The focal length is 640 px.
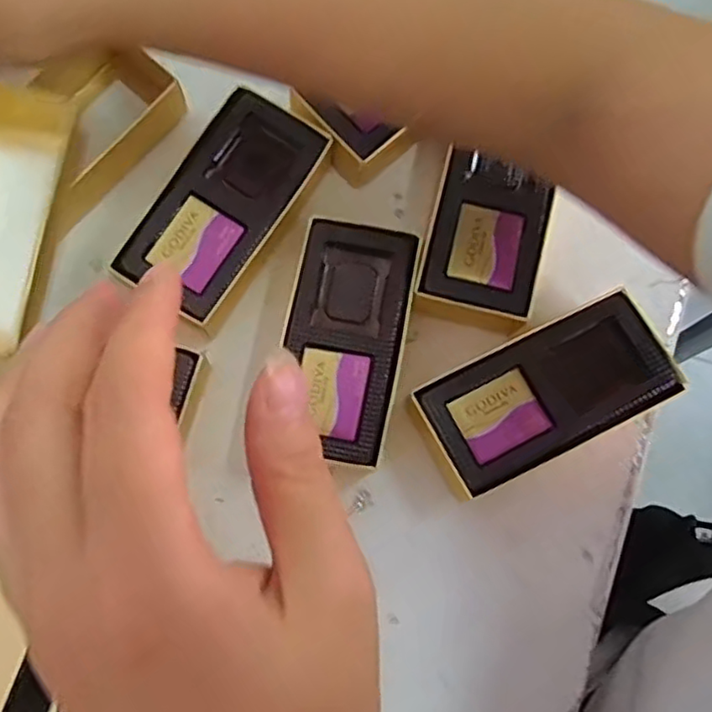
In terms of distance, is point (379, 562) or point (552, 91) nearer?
point (552, 91)

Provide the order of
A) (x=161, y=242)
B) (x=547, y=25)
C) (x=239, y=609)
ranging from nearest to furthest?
(x=239, y=609) < (x=547, y=25) < (x=161, y=242)

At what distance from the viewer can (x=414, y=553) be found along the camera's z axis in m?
0.31

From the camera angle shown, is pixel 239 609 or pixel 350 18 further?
pixel 350 18

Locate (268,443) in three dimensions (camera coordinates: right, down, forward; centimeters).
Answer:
(-2.0, 2.0, 14.1)

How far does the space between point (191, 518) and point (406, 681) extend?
22.6 centimetres

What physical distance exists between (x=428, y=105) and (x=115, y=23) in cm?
13.6

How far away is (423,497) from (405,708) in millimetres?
97

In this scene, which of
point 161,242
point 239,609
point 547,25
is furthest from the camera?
point 161,242

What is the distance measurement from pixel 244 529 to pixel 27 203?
19.0 centimetres

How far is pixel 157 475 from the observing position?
11.8cm

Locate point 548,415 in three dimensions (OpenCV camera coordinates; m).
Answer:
(0.087, 0.028, 0.300)

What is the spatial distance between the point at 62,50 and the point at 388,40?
0.14 meters

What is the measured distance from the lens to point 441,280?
1.015ft

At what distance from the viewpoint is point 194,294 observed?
0.981ft

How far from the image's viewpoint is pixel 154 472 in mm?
118

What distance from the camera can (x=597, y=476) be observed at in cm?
32.6

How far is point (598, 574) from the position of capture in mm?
317

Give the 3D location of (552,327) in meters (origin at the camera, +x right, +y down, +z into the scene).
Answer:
(0.091, -0.013, 0.309)

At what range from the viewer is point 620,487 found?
0.32 meters

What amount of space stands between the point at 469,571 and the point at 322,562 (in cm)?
20.0

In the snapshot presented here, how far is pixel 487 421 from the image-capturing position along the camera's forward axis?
0.977ft

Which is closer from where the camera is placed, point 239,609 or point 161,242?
point 239,609
